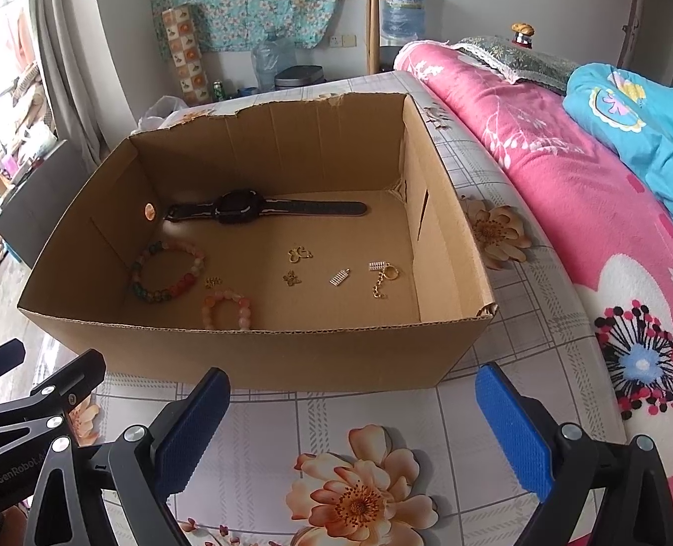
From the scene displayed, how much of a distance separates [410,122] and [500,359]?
197mm

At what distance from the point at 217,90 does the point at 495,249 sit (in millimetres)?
2016

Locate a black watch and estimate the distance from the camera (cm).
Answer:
(239, 208), 30.0 cm

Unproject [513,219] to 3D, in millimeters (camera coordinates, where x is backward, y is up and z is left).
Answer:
(-261, 54, -172)

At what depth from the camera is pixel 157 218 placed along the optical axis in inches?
12.71

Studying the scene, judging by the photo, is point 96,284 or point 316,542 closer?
point 316,542

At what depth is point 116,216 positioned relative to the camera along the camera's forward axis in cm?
24.9

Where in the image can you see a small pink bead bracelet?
[226,306]

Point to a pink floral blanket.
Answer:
[627,233]

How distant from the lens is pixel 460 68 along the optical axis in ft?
1.62

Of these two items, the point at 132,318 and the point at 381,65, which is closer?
the point at 132,318

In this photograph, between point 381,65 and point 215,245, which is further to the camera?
point 381,65

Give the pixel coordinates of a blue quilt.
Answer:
(668,145)

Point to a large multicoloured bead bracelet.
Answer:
[167,274]

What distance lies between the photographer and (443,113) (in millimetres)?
412

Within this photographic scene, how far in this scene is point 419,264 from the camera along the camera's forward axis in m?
0.23

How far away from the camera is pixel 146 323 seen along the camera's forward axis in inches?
9.56

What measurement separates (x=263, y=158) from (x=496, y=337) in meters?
0.27

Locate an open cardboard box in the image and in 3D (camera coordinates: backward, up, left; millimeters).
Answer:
(303, 354), at (-129, -35, 14)

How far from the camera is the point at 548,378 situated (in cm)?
17.3

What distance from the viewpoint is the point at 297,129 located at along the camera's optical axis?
265 mm

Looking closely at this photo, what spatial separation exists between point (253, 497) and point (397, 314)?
6.83 inches

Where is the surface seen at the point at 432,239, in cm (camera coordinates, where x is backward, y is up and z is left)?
(-18.4, 2.1, -6.0)
